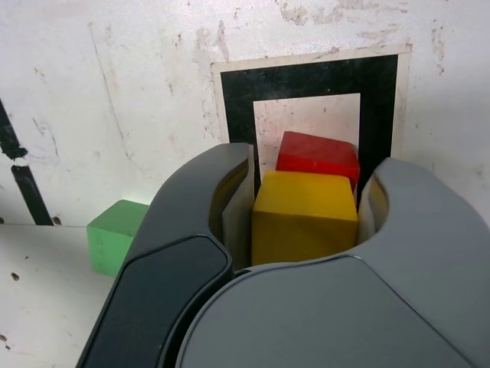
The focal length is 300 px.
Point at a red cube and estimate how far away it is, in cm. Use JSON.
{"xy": [318, 155], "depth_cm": 15.0}
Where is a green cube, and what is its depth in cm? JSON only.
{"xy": [112, 234], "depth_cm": 19.6}
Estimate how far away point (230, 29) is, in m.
0.166
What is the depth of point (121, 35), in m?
0.181
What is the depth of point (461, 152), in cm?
16.5
